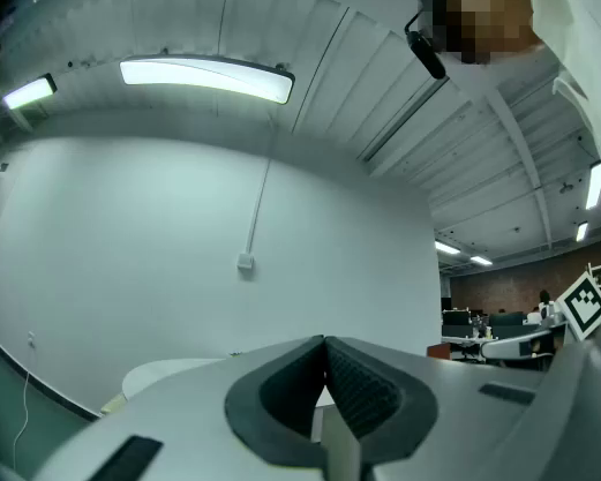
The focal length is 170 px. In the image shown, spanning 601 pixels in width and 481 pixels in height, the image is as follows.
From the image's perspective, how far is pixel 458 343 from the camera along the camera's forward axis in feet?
6.93

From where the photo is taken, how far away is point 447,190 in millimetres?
1889

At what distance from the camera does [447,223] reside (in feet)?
8.39

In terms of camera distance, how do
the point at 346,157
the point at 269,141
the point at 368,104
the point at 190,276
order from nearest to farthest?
1. the point at 190,276
2. the point at 368,104
3. the point at 269,141
4. the point at 346,157

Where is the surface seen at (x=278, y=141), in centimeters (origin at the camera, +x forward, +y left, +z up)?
(153.2, 22.1, 93.4)

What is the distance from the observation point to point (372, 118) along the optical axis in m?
1.32

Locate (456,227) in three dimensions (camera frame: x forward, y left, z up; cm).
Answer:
(259.1, -298.9, 28.7)

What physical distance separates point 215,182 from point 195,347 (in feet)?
3.69

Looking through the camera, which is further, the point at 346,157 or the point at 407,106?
the point at 346,157

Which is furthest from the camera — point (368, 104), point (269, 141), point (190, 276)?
point (269, 141)

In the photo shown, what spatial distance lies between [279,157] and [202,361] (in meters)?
1.58

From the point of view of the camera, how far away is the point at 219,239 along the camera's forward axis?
1124mm

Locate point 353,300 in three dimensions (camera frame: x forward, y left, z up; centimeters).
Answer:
(123.2, -39.9, -45.9)

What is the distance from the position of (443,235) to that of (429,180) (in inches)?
73.61

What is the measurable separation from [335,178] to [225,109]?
4.169ft

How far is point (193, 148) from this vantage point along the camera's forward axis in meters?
1.28

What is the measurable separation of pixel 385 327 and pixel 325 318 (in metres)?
0.56

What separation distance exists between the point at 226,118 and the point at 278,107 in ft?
1.71

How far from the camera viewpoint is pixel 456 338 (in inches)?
86.37

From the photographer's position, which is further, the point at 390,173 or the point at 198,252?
the point at 390,173

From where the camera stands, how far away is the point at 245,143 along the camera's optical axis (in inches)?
55.93

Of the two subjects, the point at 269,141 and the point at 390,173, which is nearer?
the point at 269,141

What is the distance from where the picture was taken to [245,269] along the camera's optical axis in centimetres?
110.7
